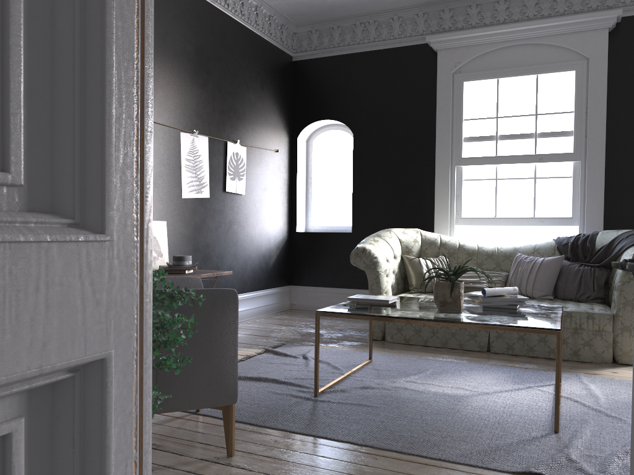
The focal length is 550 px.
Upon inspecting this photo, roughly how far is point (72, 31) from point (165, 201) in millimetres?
4726

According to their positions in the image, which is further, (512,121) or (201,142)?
(512,121)

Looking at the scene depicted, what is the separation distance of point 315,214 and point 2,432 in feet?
24.0

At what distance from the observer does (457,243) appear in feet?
20.1

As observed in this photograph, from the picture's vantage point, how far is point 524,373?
422 centimetres

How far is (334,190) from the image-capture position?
779 cm

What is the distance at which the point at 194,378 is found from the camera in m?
2.47

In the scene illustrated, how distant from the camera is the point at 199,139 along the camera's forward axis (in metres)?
5.77

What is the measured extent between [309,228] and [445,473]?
5673 mm

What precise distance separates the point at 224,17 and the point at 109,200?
19.6ft

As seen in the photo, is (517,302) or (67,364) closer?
(67,364)

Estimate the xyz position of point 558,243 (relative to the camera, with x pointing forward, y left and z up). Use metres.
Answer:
(5.67, -2.50, 0.05)

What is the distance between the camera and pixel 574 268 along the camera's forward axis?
5.29 m

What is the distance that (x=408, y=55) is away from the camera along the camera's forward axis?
6.96 meters

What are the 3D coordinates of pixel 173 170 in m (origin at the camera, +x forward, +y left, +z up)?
(5.40, 1.42, 0.77)

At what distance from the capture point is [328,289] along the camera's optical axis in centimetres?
748

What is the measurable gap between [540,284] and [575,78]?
2.46 meters

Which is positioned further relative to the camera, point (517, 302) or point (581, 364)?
point (581, 364)

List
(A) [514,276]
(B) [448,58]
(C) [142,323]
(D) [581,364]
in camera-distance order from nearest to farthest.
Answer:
(C) [142,323], (D) [581,364], (A) [514,276], (B) [448,58]

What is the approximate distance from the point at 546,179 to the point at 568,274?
4.80ft

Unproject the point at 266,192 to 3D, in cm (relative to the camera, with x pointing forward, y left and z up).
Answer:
(708, 65, 72)

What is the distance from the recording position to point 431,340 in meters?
5.21

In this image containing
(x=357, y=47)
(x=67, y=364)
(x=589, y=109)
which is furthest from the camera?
(x=357, y=47)
